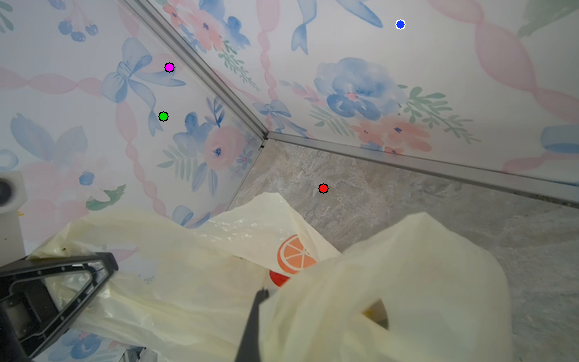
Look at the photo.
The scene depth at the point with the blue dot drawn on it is 11 inches.
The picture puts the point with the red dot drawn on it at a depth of 21 inches.
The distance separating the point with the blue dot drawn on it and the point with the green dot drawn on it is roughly 22 inches.
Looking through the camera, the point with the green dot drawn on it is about 23 inches away.
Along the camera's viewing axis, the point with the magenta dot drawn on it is 22 inches out.
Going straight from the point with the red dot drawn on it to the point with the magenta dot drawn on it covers 19 inches.
